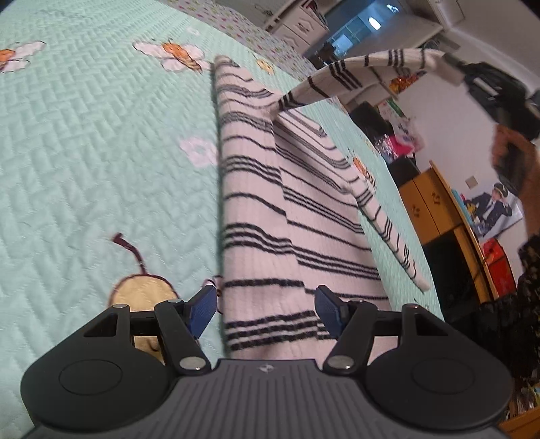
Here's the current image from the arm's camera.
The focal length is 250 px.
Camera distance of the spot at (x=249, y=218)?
The spot at (x=249, y=218) sits about 9.2 in away.
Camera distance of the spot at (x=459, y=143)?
The spot at (x=459, y=143) sits about 61.2 in away.
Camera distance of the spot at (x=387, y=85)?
The spot at (x=387, y=85) sits about 87.4 in away.
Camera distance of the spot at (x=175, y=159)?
The spot at (x=175, y=159) sits about 9.5 in away.
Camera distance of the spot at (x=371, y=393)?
The spot at (x=371, y=393) sits about 1.9 in away.
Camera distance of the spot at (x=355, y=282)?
The spot at (x=355, y=282) sits about 12.7 in away.
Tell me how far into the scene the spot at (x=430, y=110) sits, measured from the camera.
Roughly 71.3 in.
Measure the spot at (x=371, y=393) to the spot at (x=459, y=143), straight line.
91.9 in
